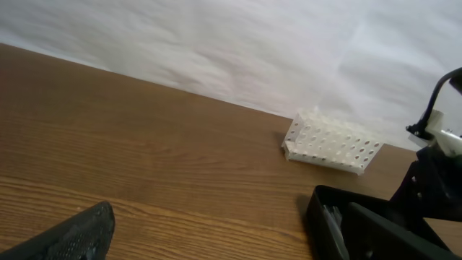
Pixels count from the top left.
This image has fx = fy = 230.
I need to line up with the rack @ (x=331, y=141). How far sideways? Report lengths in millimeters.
Right by 191 mm
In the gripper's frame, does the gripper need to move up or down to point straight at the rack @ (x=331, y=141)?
Down
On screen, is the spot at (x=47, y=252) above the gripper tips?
No
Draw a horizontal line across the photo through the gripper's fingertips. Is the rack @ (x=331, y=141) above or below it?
Above
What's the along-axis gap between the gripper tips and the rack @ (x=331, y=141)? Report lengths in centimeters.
35.3 cm
